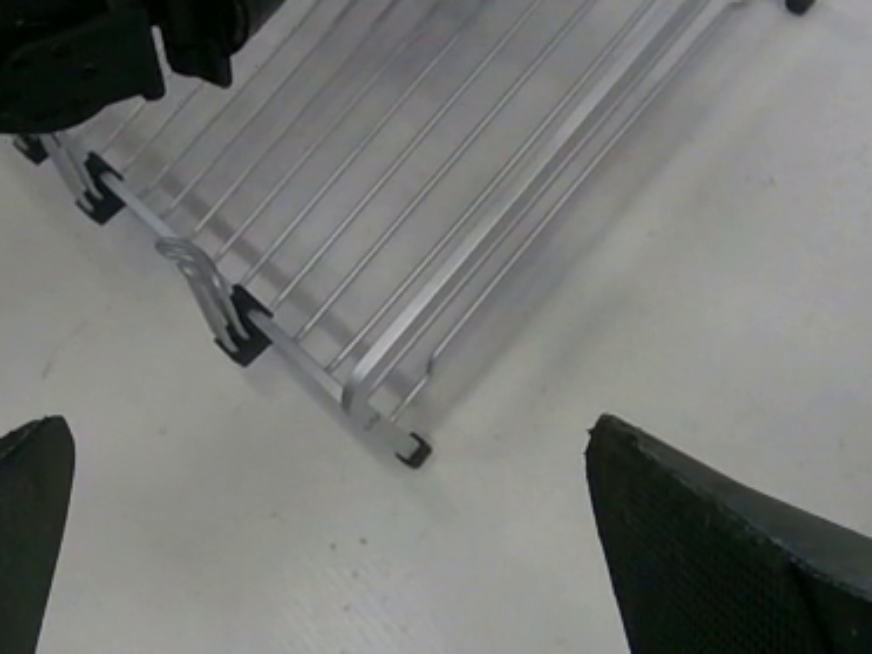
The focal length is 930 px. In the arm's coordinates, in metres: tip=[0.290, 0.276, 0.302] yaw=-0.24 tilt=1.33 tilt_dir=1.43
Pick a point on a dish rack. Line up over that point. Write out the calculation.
Dish rack: at (416, 118)
Where the gripper would land: (591, 610)
Offset right in the picture ~ -0.065 m
Offset up in the picture ~ 0.266 m
Picture right, in the arm's axes = (cos(yaw), sin(yaw)) = (cos(-0.24), sin(-0.24)) = (0.971, -0.238)
Picture up, in the arm's axes = (-sin(yaw), cos(yaw)) = (0.238, 0.971)
Move = offset right * picture right + offset up * picture up = -0.065 * (0.971, -0.238) + 0.266 * (0.238, 0.971) = (0.000, 0.274) m
Target = tip + move = (0.290, 0.276) + (0.000, 0.274) = (0.290, 0.550) m
Distance to move = sqrt(0.000**2 + 0.274**2) = 0.274 m
Already lined up (within 0.02 m)? 0.274 >= 0.02, so no
